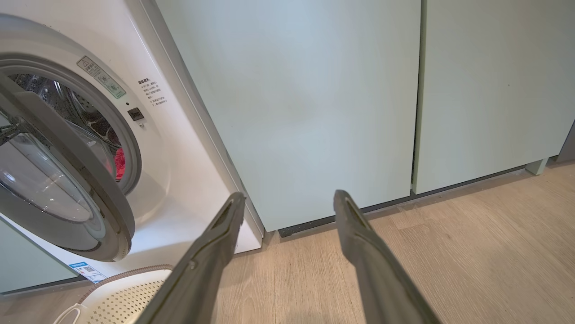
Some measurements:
Does the spot at (460, 23) appear deeper in the image than the basket at (130, 292)? Reply YES or NO.
NO.
Could you estimate how far the spot at (429, 33) is from the camera in cm?
38.2 cm.
How far does the camera sit from the spot at (374, 26) in cm?
36.8 cm.
Nearer to camera: the spot at (484, 210), or the spot at (214, 28)?
The spot at (214, 28).
I'd like to know the distance between the basket at (130, 292) and the spot at (214, 28). Measure in cm.
66.5 cm.
Estimate the distance from the camera to the spot at (504, 231). Measure in cm.
52.8 cm.
Estimate how far from the lens the spot at (278, 135) is. Measure in cm.
45.7 cm.
